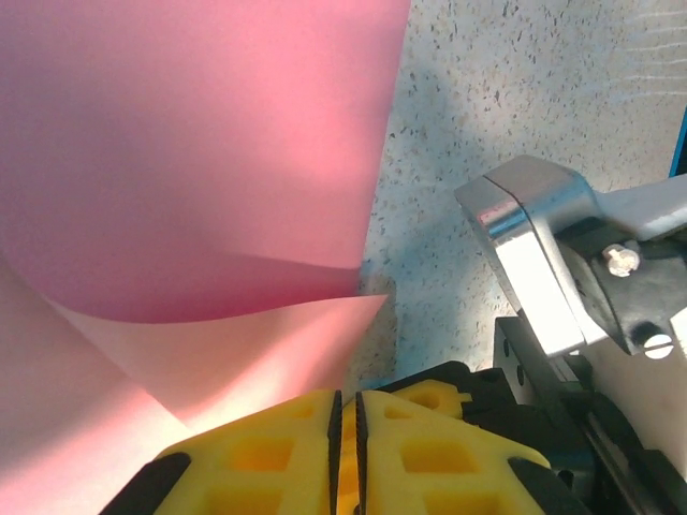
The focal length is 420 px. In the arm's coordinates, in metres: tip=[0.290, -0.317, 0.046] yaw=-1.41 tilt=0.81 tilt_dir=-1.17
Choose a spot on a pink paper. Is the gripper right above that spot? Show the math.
Pink paper: pixel (191, 144)
Where the gripper would land: (264, 355)
Offset right in the picture ≈ -0.013 m
Offset up in the picture ≈ 0.057 m
Picture right, in the arm's axes = (cos(yaw), sin(yaw)) = (cos(-1.41), sin(-1.41)) = (0.160, -0.987)
Picture up, in the arm's axes = (-sin(yaw), cos(yaw)) = (0.987, 0.160)
Move = offset right · picture right + offset up · picture up = -0.013 · (0.160, -0.987) + 0.057 · (0.987, 0.160) = (0.054, 0.022) m
Goal = tip + move = (0.290, -0.317) + (0.054, 0.022) = (0.344, -0.295) m
Distance to move = √(0.054² + 0.022²) = 0.058 m
Lined up (within 0.02 m)? 0.058 ≥ 0.02, so no
